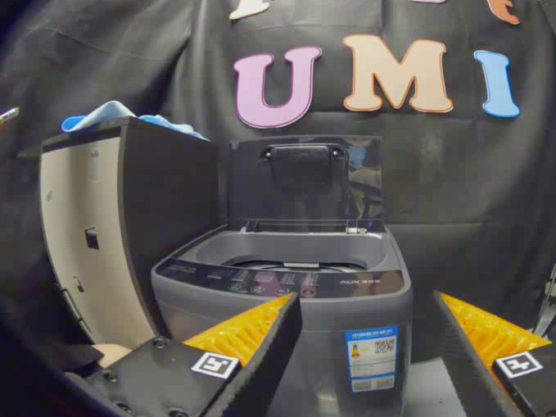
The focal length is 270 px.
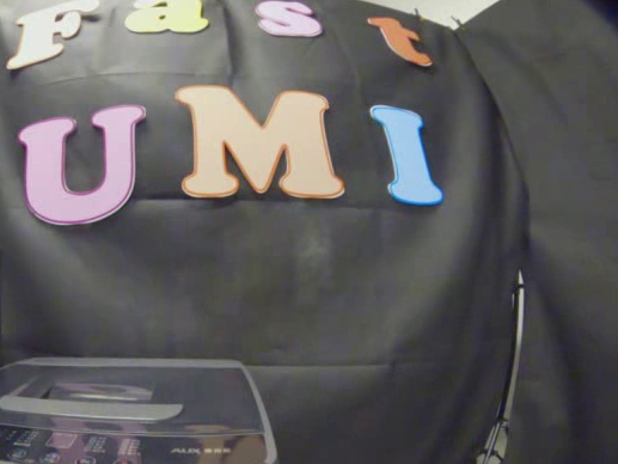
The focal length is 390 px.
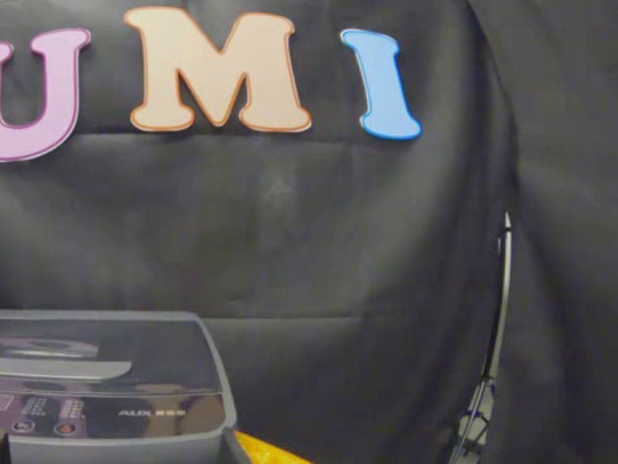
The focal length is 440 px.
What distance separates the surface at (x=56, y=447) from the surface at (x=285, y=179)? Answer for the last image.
roughly 25.9 in
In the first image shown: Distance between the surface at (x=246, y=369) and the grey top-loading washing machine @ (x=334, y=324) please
roughly 9.1 in
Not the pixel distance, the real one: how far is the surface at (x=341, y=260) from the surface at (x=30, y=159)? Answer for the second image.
roughly 28.6 in
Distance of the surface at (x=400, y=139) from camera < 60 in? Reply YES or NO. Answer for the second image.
YES
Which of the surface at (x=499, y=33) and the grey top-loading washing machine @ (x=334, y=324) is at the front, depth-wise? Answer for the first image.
the grey top-loading washing machine @ (x=334, y=324)
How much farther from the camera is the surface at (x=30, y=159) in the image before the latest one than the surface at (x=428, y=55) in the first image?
4.2 in
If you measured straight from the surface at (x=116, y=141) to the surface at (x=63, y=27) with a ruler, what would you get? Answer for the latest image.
roughly 12.2 in
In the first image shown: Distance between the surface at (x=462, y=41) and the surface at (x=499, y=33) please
roughly 8.7 in
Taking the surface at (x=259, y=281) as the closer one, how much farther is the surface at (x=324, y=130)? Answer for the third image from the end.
roughly 15.6 in
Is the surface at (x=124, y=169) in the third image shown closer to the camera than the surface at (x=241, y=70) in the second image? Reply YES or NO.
YES
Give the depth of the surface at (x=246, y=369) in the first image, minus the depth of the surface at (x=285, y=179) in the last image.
-28.3 in
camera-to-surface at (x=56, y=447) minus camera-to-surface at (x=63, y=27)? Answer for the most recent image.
roughly -17.9 in
